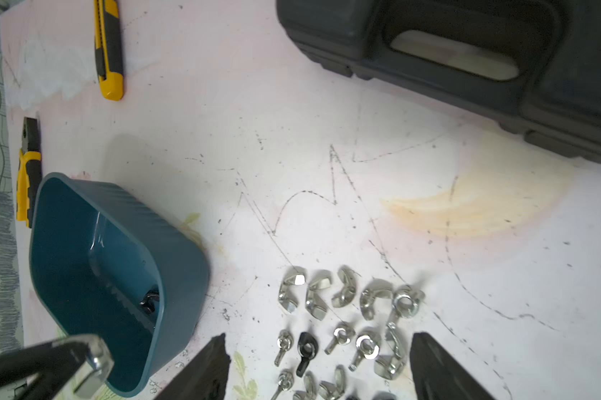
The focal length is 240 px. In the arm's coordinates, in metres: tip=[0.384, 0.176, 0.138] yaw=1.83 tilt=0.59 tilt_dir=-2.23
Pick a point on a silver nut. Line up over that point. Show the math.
Silver nut: at (98, 357)
Going straight down, the gripper lands at: (372, 272)
Gap right in the picture ~ -0.144 m
Gap up in the picture ~ -0.034 m
Picture right, in the arm's axes = (cos(yaw), sin(yaw)) = (cos(1.83), sin(1.83)) = (-0.256, 0.967)
Picture up, in the arm's axes = (-sin(yaw), cos(yaw)) = (-0.967, -0.256)
Move = gap right * picture right + gap up * picture up = -0.144 * (-0.256, 0.967) + (-0.034) * (-0.967, -0.256) = (0.070, -0.131) m
Goal = tip + move = (0.384, 0.176) + (0.070, -0.131) = (0.454, 0.045) m
Distance to move = sqrt(0.070**2 + (-0.131)**2) = 0.149 m
Lined up before moving (within 0.02 m)? 0.149 >= 0.02, so no
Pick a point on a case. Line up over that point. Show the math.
Case: at (462, 55)
Going straight down, the gripper lands at: (372, 272)
Gap right in the picture ~ 0.065 m
Gap up in the picture ~ 0.155 m
Picture right, in the arm's axes = (cos(yaw), sin(yaw)) = (cos(1.83), sin(1.83)) = (-0.256, 0.967)
Picture up, in the arm's axes = (-sin(yaw), cos(yaw)) = (-0.967, -0.256)
Move = gap right * picture right + gap up * picture up = 0.065 * (-0.256, 0.967) + 0.155 * (-0.967, -0.256) = (-0.167, 0.023) m
Goal = tip + move = (0.384, 0.176) + (-0.167, 0.023) = (0.217, 0.199) m
Distance to move = sqrt((-0.167)**2 + 0.023**2) = 0.169 m
Lined up before moving (within 0.02 m)? 0.169 >= 0.02, so no
